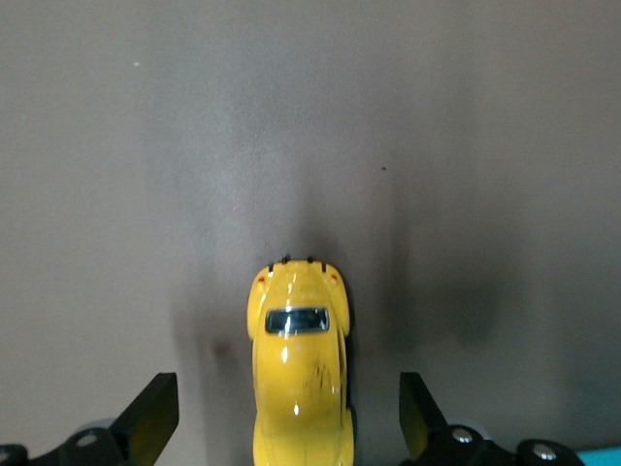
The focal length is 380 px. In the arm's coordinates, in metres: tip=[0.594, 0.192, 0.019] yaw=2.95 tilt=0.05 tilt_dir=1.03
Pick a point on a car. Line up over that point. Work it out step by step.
Car: pixel (299, 364)
Spot straight below the gripper: (289, 379)
Offset right in the image ~ 0.005 m
Offset up in the image ~ 0.014 m
Image right, in the arm's axes = (cos(yaw), sin(yaw)) = (cos(2.95), sin(2.95)) = (-0.982, 0.190)
Image up, in the arm's axes = (-sin(yaw), cos(yaw)) = (-0.190, -0.982)
Move = offset right * image right + offset up * image up = 0.005 * (-0.982, 0.190) + 0.014 * (-0.190, -0.982) = (-0.008, -0.013) m
Goal = tip + move = (0.594, 0.192) + (-0.008, -0.013) = (0.586, 0.179) m
Distance to move = sqrt((-0.008)**2 + (-0.013)**2) = 0.015 m
Lined up before the move (within 0.02 m)? 0.015 < 0.02, so yes
